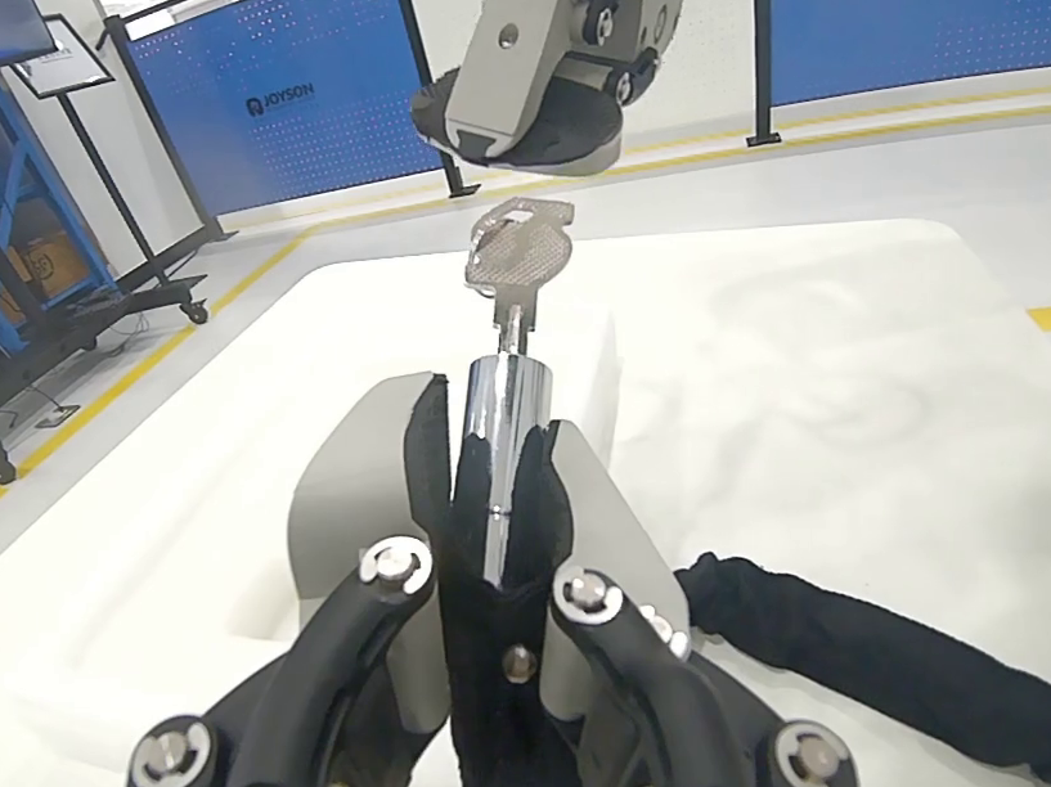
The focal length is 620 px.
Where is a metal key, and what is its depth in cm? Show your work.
Location: (517, 244)
Endpoints: (466, 265), (551, 279)
Span in pixels = √((551 - 466)² + (279 - 265)²) = 86 px
True span ≈ 1.8 cm
Distance from the camera = focal length × true span / span in pixels = 620 × 1.8 / 86 = 13.0 cm
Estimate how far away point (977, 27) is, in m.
2.175
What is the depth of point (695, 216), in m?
2.177
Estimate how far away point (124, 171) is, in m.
3.138
